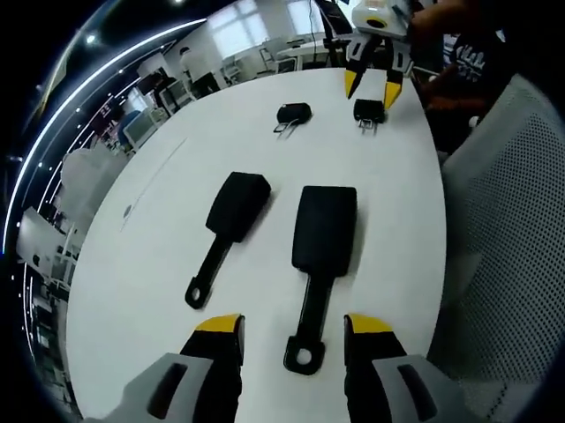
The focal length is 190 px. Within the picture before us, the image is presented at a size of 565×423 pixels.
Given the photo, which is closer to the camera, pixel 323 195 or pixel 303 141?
pixel 323 195

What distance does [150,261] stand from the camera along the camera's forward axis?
8.57 inches

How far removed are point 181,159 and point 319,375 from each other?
43.9 cm

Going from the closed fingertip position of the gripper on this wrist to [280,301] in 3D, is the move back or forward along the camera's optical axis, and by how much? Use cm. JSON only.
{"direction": "forward", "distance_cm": 3.5}

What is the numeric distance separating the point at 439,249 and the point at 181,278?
0.276m

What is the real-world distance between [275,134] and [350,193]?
19.3 centimetres

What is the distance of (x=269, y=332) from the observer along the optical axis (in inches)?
5.46

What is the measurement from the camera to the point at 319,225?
146 millimetres

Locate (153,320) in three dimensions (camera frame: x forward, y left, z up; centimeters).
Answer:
(16.8, 17.7, -12.4)

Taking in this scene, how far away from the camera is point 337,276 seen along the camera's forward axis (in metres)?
0.138

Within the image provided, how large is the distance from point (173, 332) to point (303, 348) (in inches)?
5.86

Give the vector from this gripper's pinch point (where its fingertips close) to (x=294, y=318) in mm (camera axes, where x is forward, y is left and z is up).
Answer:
(25, 0, -19)

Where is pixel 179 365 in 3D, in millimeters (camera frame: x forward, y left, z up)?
(47, 42, -54)

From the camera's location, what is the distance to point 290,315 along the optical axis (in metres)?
0.142

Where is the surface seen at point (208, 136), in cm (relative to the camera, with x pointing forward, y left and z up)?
(35.9, 18.4, 19.9)

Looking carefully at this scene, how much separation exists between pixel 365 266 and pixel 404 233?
50 mm

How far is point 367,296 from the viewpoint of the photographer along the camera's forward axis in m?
0.134

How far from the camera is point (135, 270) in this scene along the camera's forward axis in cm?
21.9

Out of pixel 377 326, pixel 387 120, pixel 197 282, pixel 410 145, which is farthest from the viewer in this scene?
pixel 387 120

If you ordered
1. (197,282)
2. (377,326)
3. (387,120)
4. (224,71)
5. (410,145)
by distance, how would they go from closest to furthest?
(377,326) → (197,282) → (410,145) → (387,120) → (224,71)

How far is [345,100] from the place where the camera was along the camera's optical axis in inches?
11.66

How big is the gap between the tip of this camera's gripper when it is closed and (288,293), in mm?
38

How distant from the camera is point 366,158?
0.673 feet

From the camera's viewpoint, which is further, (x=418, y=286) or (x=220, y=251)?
(x=220, y=251)

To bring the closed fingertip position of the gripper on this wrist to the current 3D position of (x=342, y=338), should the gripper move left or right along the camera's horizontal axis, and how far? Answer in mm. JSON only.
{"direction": "right", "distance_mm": 37}

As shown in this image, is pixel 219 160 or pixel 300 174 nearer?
pixel 300 174

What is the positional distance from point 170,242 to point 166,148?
385 millimetres
